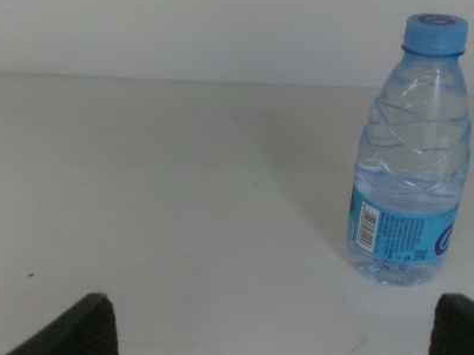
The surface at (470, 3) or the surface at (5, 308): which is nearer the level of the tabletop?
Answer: The surface at (5, 308)
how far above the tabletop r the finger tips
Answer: ~15 centimeters
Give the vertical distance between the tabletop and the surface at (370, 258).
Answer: ~2 centimeters
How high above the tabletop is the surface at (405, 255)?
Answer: ~3 centimeters
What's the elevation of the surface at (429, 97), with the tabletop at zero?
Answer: ~13 centimeters
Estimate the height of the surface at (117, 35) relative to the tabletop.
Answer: ~5 centimeters
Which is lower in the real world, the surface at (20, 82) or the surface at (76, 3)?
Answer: The surface at (20, 82)
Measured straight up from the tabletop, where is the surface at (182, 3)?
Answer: ~9 centimeters
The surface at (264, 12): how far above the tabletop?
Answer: ~8 centimeters
